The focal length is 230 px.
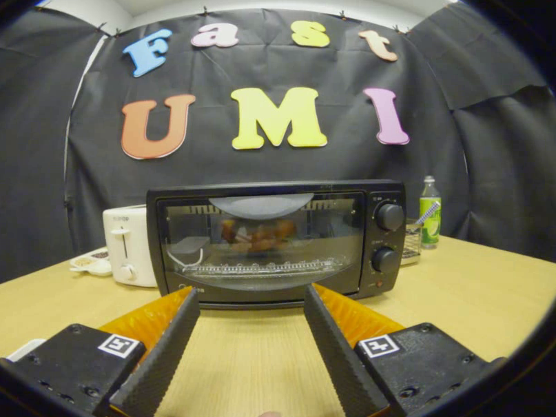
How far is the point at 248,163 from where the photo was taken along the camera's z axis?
790 mm

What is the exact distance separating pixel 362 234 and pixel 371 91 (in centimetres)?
91.0

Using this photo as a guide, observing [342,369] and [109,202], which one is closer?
[342,369]

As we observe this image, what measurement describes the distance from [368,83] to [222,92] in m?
0.669

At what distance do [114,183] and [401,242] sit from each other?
94.3cm

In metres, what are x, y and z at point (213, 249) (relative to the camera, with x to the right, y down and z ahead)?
(-0.072, 0.054, 0.245)

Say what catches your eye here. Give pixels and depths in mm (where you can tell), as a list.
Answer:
- small dish [90,265]: 360 mm
- toaster oven [275,242]: 252 mm
- white toaster [128,252]: 322 mm
- green-labelled bottle [433,220]: 489 mm
- wooden table [497,297]

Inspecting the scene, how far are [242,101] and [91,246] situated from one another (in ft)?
3.102

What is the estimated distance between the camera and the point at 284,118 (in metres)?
0.820

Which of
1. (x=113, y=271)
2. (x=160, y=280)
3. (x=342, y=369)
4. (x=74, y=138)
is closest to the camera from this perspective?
(x=342, y=369)

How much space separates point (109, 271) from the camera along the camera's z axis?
351 millimetres

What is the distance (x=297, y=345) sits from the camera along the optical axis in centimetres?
18.0

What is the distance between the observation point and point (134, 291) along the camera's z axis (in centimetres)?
29.1

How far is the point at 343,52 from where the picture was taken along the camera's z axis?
0.858 meters

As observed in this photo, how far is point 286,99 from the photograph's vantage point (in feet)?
2.724

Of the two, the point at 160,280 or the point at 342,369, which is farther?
the point at 160,280

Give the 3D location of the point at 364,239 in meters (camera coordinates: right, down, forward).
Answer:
(0.107, 0.043, 0.262)

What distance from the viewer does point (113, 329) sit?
0.070 meters
